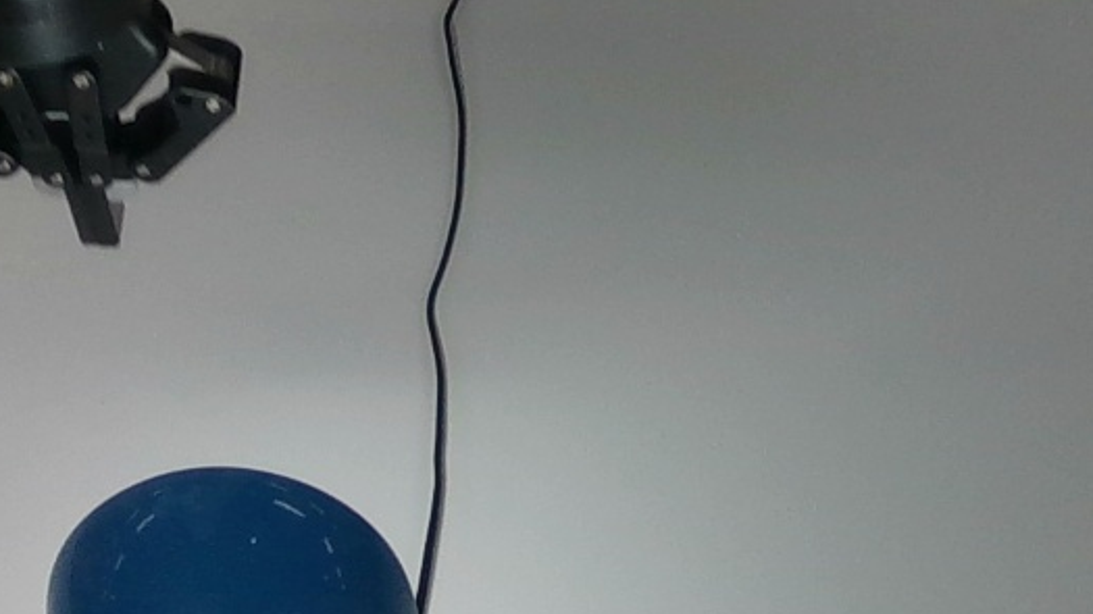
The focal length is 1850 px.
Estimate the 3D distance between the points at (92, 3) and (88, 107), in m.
0.060
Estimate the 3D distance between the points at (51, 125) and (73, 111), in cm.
2.1
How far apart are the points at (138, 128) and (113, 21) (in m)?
0.085
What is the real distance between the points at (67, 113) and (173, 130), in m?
0.037
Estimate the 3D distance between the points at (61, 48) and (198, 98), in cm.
6.2
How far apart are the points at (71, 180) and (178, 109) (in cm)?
6.6
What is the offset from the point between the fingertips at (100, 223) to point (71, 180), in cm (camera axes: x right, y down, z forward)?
-0.3, -1.2, -3.5
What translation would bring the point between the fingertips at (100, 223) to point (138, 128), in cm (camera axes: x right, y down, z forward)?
2.4, -2.9, -4.5
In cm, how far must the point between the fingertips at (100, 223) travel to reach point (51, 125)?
7.0
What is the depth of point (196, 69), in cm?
64.3
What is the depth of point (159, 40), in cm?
62.8
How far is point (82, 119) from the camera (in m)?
0.648
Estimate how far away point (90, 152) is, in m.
0.672
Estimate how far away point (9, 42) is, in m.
0.588
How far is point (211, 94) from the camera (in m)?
0.644
